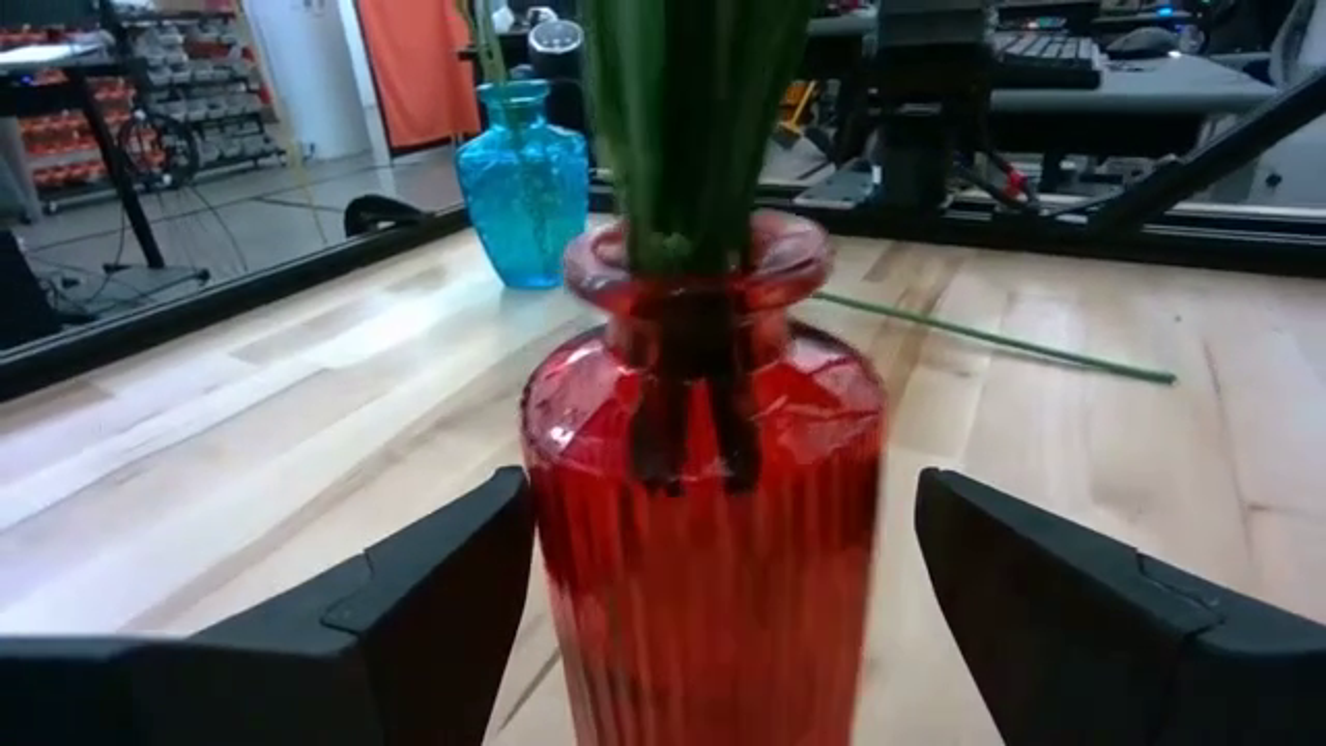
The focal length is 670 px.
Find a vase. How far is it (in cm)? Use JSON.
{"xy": [701, 411], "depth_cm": 8.0}
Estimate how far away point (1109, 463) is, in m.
0.256
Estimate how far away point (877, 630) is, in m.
0.194
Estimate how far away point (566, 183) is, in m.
0.438
